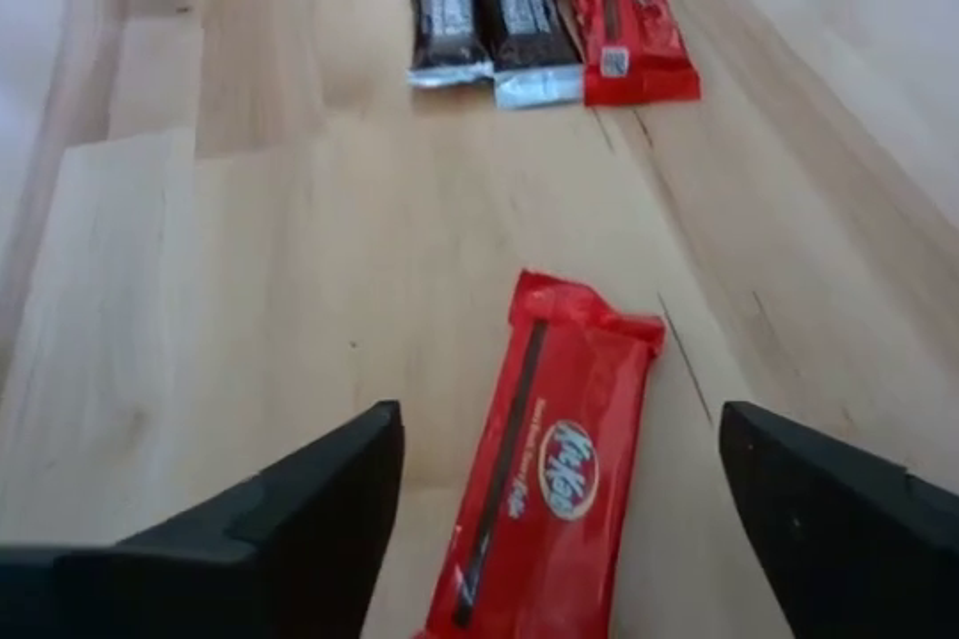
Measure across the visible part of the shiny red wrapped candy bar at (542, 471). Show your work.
True size ~ 3.1 cm
Edge pixels: (476, 453), (626, 495)
Size in pixels = sqrt((626 - 476)**2 + (495 - 453)**2) = 156 px
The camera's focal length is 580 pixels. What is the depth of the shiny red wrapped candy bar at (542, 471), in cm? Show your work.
Distance = focal length * true size / size in pixels = 580 * 3.1 / 156 = 11.5 cm
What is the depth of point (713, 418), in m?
0.13
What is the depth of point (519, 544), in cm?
10.6
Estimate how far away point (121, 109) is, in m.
0.20
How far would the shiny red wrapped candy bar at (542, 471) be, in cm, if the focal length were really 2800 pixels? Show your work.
Distance = focal length * true size / size in pixels = 2800 * 3.1 / 156 = 55.6 cm
